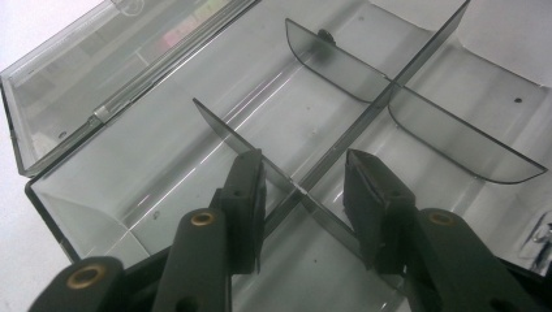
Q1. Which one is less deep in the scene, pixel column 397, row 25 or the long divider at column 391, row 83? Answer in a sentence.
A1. Comparing pixel column 397, row 25 and the long divider at column 391, row 83, the smaller distance from the camera belongs to the long divider at column 391, row 83.

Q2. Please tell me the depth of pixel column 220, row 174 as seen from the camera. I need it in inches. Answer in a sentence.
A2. The z-distance from the camera to pixel column 220, row 174 is 5.2 inches.

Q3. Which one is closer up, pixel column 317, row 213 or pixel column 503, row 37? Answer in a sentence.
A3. Pixel column 317, row 213 and pixel column 503, row 37 differ in depth, and the closer of them is pixel column 317, row 213.

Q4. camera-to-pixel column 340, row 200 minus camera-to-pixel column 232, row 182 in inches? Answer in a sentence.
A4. The additional distance from the camera to pixel column 340, row 200, beyond pixel column 232, row 182, is 1.7 inches.

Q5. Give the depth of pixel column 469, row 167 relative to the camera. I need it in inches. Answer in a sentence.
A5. The estimated depth of pixel column 469, row 167 from the camera is 4.8 inches.

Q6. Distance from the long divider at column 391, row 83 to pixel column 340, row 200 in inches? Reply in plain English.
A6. Straight-line distance, pixel column 340, row 200 to the long divider at column 391, row 83: 2.1 inches.

